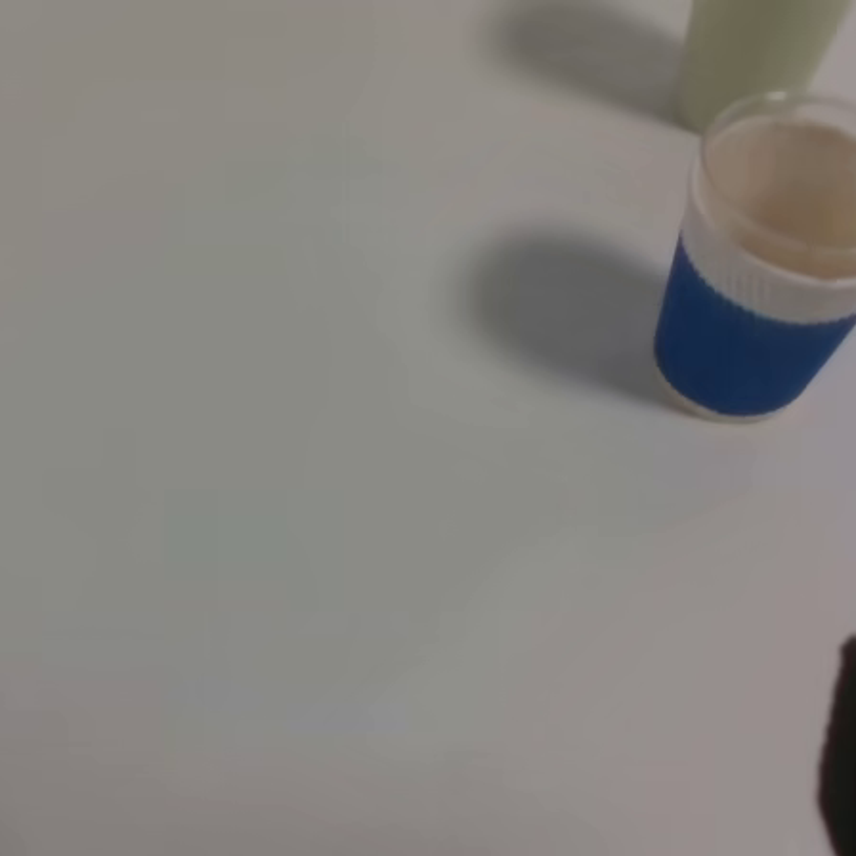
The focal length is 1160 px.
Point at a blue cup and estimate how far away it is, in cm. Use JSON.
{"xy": [786, 256], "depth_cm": 33.7}
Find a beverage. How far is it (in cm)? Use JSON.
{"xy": [748, 46], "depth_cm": 45.7}
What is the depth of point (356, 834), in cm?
33.5
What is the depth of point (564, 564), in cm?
38.3
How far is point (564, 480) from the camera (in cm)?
40.0
